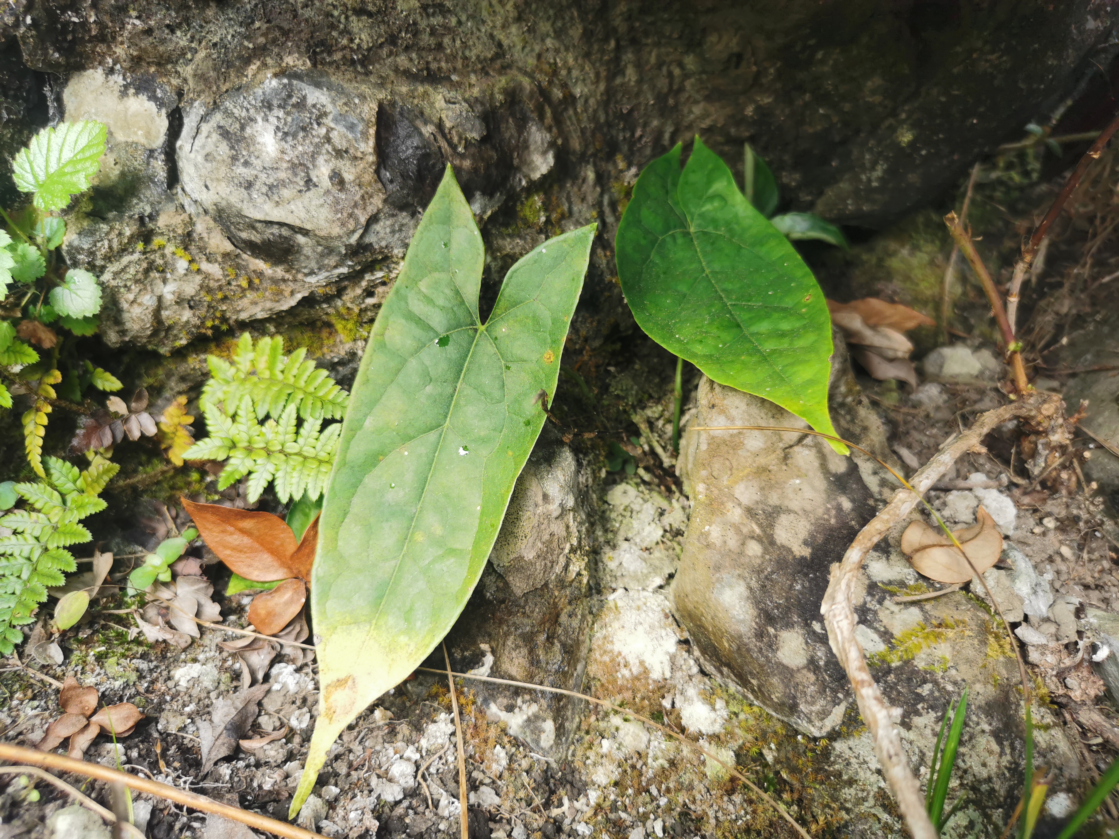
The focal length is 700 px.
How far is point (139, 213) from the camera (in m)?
0.201
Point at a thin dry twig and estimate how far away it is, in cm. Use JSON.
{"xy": [956, 257], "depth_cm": 27.0}
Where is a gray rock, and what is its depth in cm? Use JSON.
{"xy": [772, 545], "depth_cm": 19.4}
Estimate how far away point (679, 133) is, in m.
0.250
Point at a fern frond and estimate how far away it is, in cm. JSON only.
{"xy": [273, 381], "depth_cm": 20.3}
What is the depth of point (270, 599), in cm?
20.2
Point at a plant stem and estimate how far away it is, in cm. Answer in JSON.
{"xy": [991, 298], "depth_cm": 21.8}
